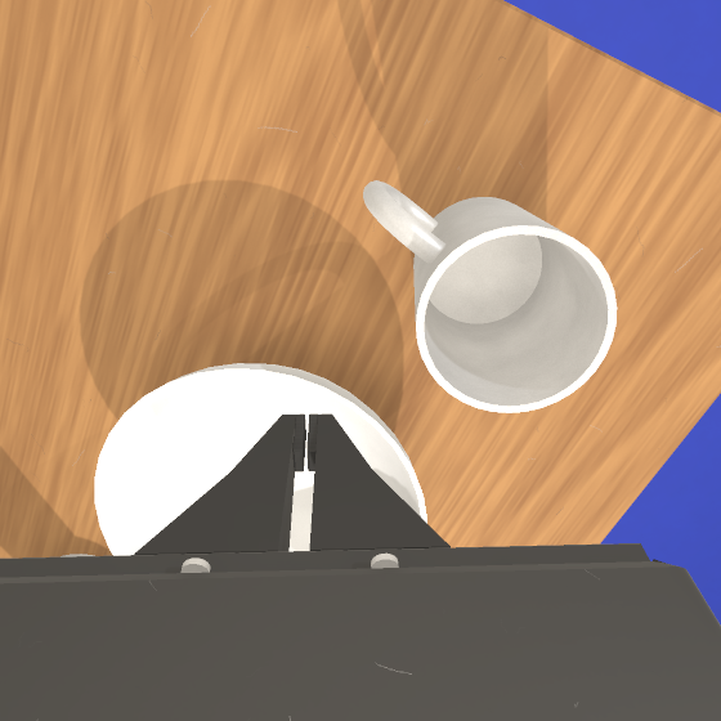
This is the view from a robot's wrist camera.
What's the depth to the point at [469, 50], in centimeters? 25.4 cm
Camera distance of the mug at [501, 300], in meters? 0.292 m
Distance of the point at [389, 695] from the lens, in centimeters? 7.7 cm
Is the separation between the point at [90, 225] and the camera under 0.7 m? yes
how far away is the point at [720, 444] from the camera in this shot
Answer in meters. 1.163 m
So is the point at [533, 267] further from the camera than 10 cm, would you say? yes
